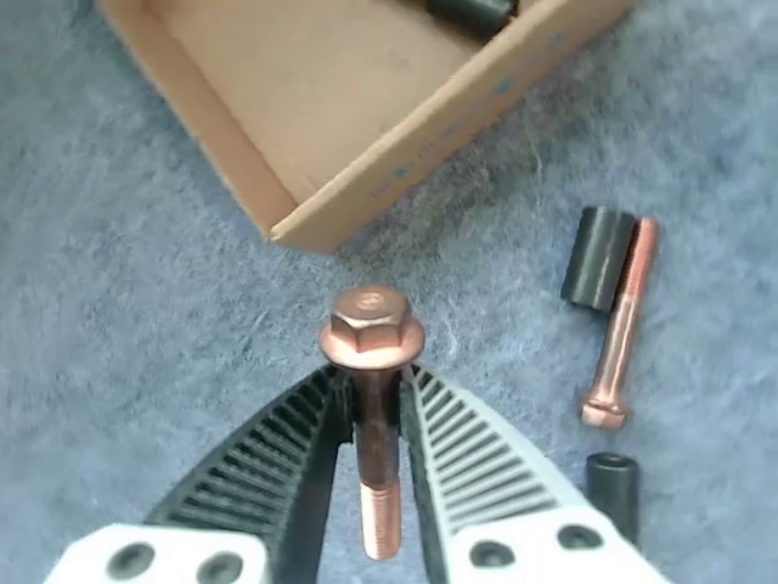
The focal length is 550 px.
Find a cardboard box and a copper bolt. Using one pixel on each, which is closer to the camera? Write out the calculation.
Cardboard box: pixel (322, 106), depth ≈ 22.6 cm
Copper bolt: pixel (603, 410), depth ≈ 19.1 cm
Depths: 19.1 < 22.6
Closer to the camera: copper bolt
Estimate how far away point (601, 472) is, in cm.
19.1
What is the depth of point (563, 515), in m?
0.08
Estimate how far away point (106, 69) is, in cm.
25.6
